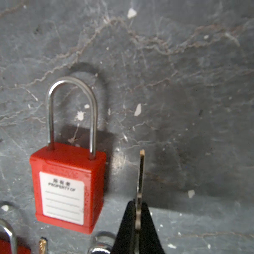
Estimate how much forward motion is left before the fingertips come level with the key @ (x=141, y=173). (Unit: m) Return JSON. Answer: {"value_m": 0.009}
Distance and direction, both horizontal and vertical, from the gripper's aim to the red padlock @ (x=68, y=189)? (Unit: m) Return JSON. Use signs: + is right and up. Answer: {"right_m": -0.039, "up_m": 0.020}
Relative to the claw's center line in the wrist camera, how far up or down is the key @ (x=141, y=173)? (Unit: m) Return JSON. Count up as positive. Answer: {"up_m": 0.020}
